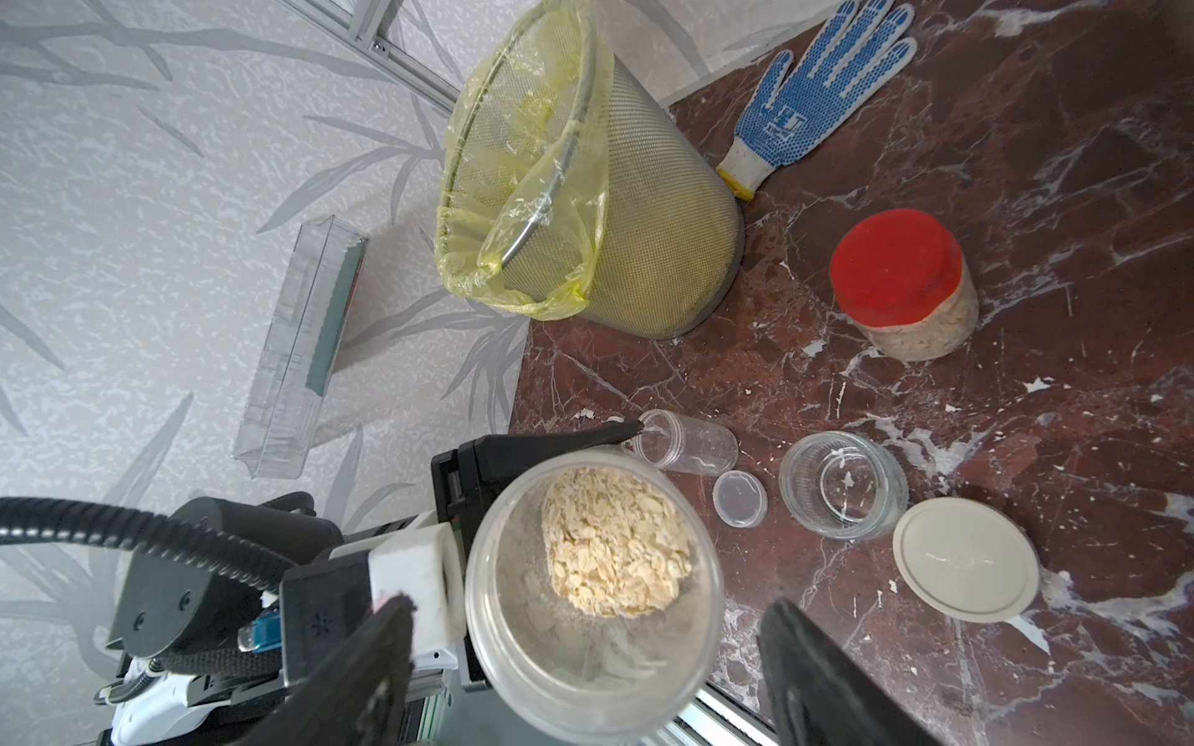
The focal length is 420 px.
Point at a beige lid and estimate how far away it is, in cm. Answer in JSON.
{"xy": [967, 563], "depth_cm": 30.1}
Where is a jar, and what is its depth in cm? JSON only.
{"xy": [902, 281], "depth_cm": 26.8}
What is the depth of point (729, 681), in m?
0.42
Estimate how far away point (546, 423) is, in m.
0.74
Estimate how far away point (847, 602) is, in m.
0.36
